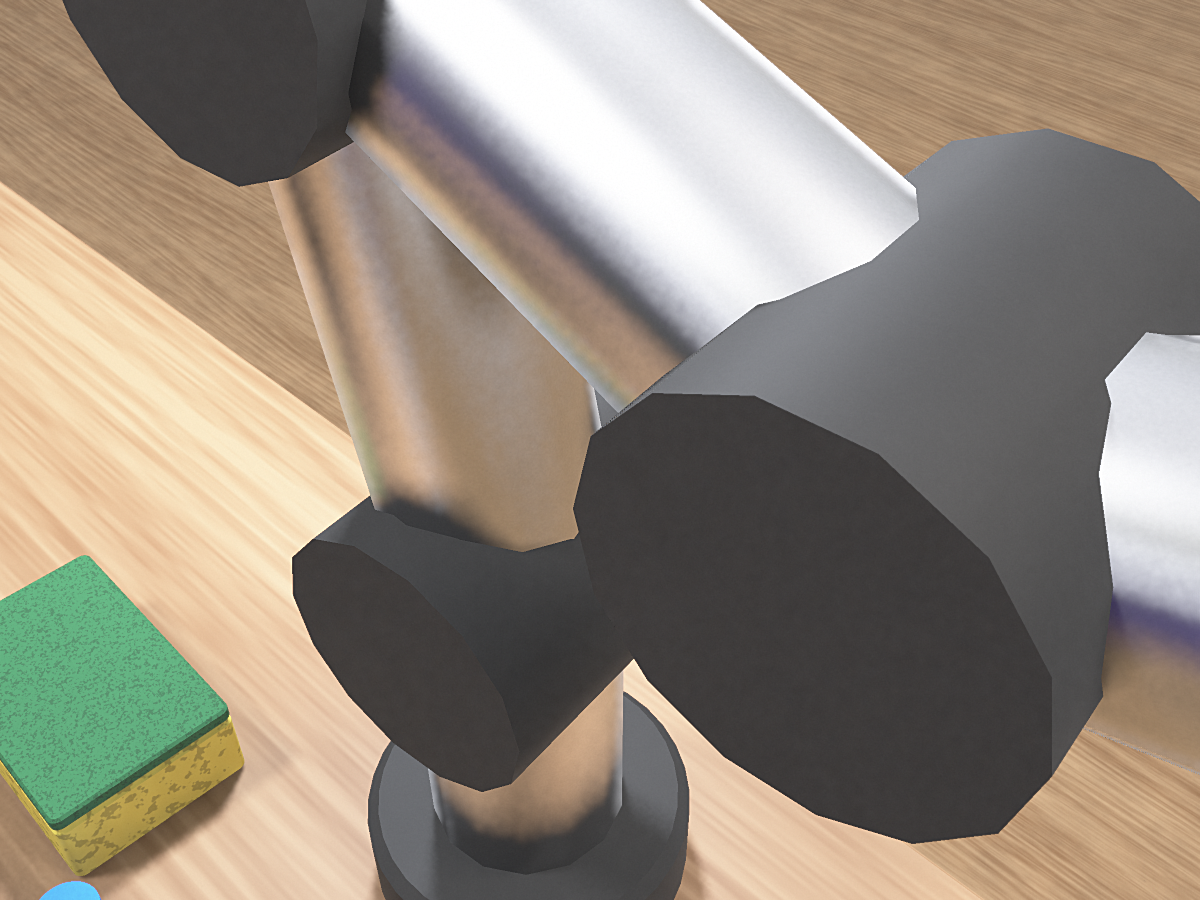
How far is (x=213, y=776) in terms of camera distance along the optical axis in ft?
1.553

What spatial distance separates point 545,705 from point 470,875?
117 mm

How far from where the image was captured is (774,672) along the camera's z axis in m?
0.201

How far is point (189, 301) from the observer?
7.384 ft

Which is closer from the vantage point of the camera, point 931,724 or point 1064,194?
point 931,724

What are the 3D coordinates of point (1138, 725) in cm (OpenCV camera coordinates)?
(7.4, 3.8, 18.4)

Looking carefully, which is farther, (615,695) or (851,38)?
(851,38)

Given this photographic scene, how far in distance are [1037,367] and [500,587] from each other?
166 millimetres

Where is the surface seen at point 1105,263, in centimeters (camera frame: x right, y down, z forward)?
(7.4, -2.7, 19.6)

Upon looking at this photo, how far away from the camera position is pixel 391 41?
0.225 metres

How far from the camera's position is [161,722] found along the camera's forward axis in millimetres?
456

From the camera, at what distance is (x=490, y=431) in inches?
11.91

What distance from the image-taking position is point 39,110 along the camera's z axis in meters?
2.741

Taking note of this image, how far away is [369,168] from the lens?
10.41 inches

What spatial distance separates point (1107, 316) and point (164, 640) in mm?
383

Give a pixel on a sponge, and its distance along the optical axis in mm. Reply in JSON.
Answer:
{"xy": [102, 716], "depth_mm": 458}

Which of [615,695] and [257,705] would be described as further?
[257,705]

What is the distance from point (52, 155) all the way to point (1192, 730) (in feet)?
9.047
